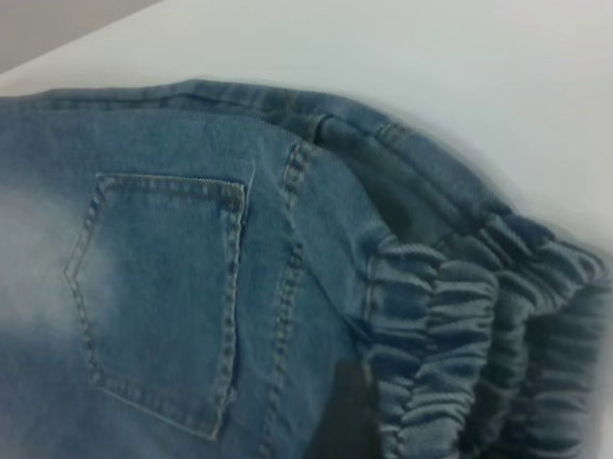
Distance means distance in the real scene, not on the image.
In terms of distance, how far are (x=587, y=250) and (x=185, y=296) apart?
0.632 ft

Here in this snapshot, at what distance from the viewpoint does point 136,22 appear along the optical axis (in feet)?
1.407

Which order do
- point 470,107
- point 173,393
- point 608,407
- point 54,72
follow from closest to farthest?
point 608,407 → point 470,107 → point 173,393 → point 54,72

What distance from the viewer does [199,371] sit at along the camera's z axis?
30.8 centimetres

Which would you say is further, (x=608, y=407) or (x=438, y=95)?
(x=438, y=95)

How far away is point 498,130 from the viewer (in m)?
0.244

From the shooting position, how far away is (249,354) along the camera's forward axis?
0.285 m

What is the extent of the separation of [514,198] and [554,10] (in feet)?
0.233

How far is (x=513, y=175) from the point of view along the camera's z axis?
237 millimetres

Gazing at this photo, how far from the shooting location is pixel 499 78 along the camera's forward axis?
0.815ft

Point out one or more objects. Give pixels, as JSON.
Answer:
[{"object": "waistband", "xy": [465, 332]}]

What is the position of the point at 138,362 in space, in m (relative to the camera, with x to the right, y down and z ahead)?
(-0.089, 0.071, 0.342)

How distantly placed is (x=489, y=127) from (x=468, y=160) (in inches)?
0.57

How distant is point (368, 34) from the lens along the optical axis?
29.6 cm

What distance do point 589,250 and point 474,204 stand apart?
4.1cm

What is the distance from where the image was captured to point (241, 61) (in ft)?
1.154

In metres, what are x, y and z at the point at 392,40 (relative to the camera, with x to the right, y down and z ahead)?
(0.038, -0.084, 0.286)
